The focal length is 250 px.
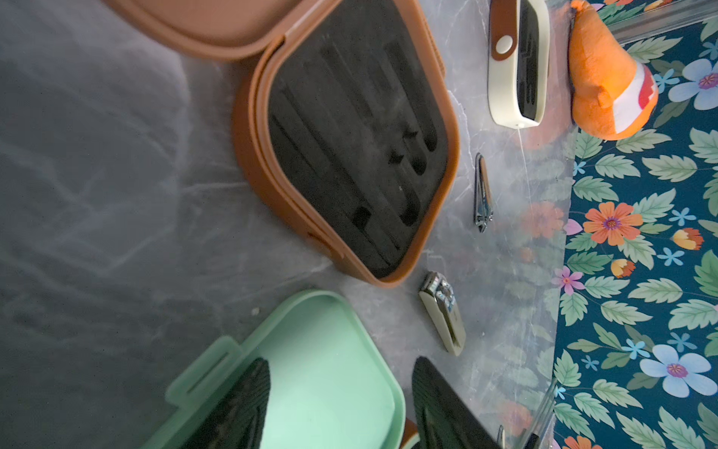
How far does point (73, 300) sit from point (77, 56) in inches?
2.19

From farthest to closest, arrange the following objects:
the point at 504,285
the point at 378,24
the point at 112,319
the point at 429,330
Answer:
1. the point at 504,285
2. the point at 429,330
3. the point at 378,24
4. the point at 112,319

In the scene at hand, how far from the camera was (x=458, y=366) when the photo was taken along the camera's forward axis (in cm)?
22.6

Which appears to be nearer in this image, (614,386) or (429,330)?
(429,330)

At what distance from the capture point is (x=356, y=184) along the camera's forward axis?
0.104 m

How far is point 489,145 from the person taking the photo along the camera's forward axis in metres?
0.232

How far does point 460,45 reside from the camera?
0.182 metres

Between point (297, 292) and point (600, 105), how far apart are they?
56.5 centimetres

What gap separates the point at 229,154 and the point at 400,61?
0.086 meters

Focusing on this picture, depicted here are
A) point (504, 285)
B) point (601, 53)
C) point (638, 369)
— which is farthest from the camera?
point (638, 369)

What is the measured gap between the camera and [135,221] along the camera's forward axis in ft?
0.219

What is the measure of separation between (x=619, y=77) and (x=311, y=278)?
1.821 ft

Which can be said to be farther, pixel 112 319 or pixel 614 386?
pixel 614 386

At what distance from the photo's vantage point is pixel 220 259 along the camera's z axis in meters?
0.083

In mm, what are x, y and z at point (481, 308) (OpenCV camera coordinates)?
(118, 77, 252)

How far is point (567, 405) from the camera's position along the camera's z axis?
0.623 m

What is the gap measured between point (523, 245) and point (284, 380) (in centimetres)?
33.7

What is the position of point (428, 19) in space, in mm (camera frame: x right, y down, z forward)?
(40, -113, 152)

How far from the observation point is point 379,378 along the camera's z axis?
14.3 cm

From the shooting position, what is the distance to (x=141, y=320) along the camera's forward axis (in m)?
0.069

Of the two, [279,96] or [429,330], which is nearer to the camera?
[279,96]

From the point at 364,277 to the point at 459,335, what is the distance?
0.129 m

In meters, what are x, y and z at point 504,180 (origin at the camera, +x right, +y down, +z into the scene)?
(0.146, -0.042, 0.265)
